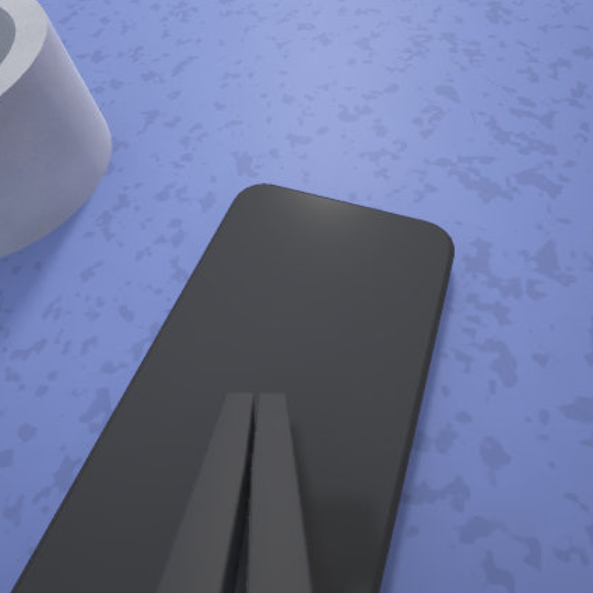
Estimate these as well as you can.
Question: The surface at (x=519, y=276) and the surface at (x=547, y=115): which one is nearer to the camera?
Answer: surface at (x=519, y=276)

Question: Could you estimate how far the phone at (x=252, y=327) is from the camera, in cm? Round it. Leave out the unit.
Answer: 12

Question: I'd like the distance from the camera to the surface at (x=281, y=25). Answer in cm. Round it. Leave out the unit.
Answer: 20

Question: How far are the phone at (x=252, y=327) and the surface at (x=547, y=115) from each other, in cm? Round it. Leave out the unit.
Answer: 14

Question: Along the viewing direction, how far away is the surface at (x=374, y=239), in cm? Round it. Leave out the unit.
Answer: 13

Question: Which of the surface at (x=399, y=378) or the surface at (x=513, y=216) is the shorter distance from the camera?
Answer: surface at (x=399, y=378)

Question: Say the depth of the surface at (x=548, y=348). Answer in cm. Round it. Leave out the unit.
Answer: 12

